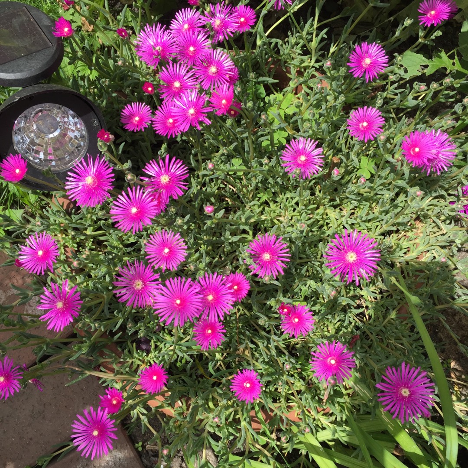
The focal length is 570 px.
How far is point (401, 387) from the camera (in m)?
0.442
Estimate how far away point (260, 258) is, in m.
0.476
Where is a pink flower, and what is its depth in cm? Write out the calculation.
Pixel: (406, 392)
Edge pixels: (386, 368), (427, 417)
Size in the image = √((427 - 386)² + (417 - 368)²) = 64 px
Real size ≈ 4.9 cm
Depth = focal length · real size / size in the image = 570 · 4.9 / 64 = 43.6 cm
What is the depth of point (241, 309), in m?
0.540
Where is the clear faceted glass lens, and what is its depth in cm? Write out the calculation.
Pixel: (50, 136)
Edge pixels: (13, 125), (86, 148)
Size in the image = √((86 - 13)² + (148 - 125)²) = 77 px
Real size ≈ 6.7 cm
Depth = focal length · real size / size in the image = 570 · 6.7 / 77 = 49.6 cm
